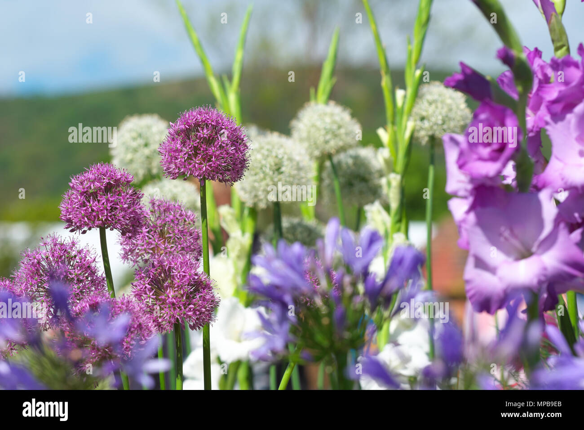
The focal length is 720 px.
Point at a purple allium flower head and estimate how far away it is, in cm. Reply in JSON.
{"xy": [58, 270], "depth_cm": 73.6}
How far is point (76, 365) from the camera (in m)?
0.625
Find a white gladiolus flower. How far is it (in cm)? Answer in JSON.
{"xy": [235, 331], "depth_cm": 102.0}
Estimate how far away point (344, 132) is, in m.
1.474
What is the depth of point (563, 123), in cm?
68.9
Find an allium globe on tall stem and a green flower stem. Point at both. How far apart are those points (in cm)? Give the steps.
Allium globe on tall stem: at (205, 160), depth ≈ 73.9 cm
Green flower stem: at (208, 272), depth ≈ 73.5 cm
Difference in the image plane ≈ 11.4 cm
Depth difference = 73.9 − 73.5 = 0.4 cm
Distance = √(difference in the image plane² + depth difference²) = √(11.4² + 0.4²) = 11.4 cm
